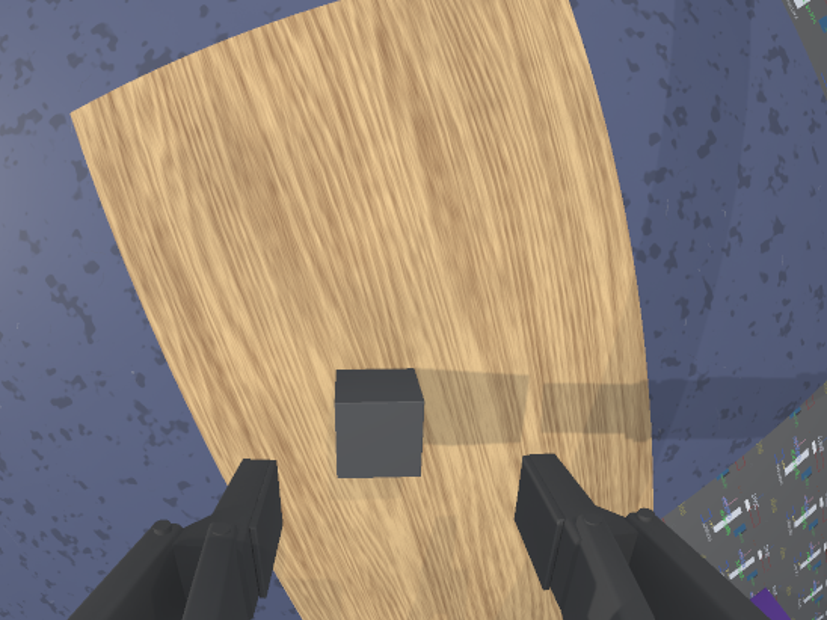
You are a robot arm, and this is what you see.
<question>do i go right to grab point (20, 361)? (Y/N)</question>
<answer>N.</answer>
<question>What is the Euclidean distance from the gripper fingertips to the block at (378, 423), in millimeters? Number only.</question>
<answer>45</answer>
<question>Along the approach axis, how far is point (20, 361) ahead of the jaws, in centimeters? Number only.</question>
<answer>7.2</answer>
